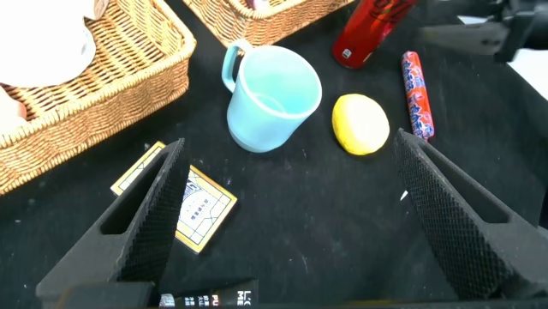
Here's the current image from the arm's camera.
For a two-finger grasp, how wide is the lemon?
2.5 in
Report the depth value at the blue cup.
12.0 in
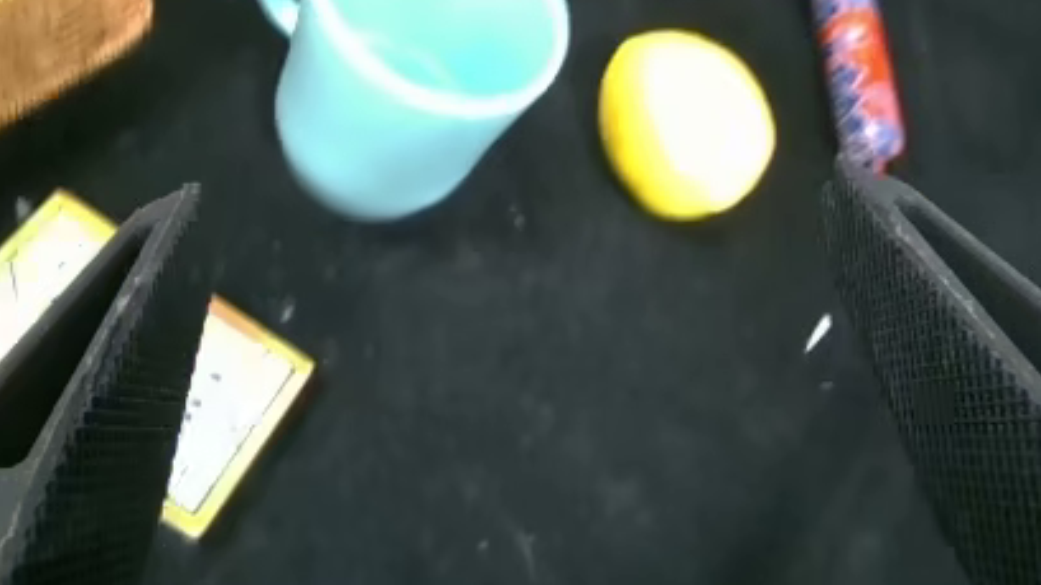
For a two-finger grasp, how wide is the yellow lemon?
2.6 in
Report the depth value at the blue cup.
11.5 in
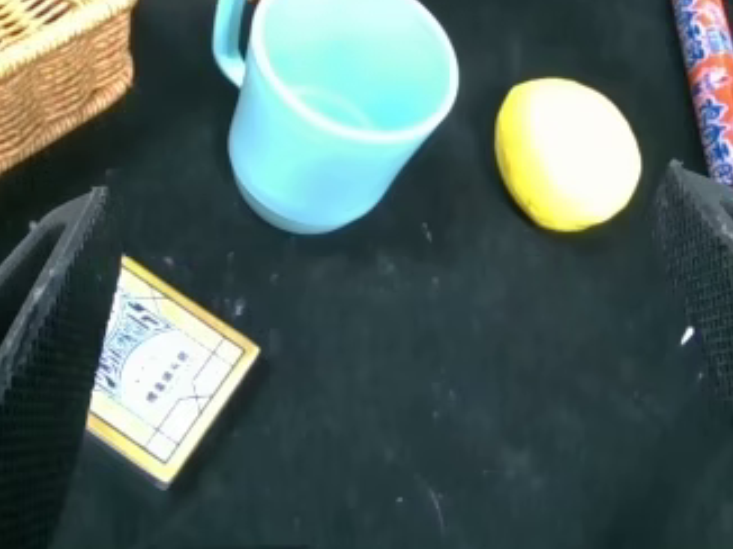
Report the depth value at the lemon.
13.5 in
